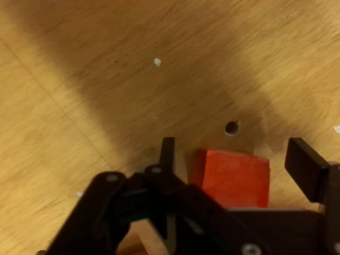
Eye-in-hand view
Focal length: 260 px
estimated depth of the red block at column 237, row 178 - 144 millimetres
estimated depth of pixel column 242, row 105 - 167 millimetres
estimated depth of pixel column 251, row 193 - 143 millimetres
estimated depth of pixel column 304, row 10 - 154 millimetres
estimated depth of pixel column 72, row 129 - 168 millimetres
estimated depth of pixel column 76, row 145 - 170 millimetres
